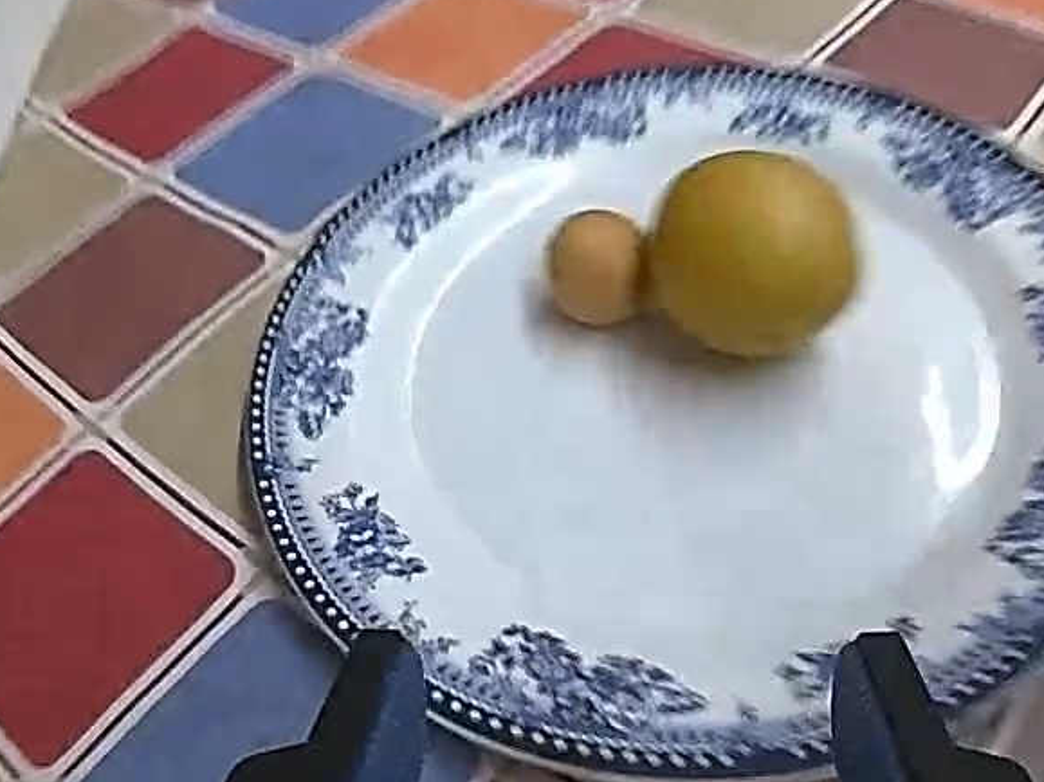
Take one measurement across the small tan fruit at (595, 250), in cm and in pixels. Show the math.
Physical size ≈ 2.9 cm
Endpoints: (595, 209), (595, 328)
Size in the image = 328 - 209 = 119 px
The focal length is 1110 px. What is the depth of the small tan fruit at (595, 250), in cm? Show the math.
Depth = focal length * physical size / size in the image = 1110 * 2.9 / 119 = 27.1 cm
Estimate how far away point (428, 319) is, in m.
0.28
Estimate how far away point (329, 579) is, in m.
0.22
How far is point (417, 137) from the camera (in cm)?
34.1
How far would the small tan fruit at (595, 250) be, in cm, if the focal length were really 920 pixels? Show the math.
Depth = focal length * physical size / size in the image = 920 * 2.9 / 119 = 22.4 cm
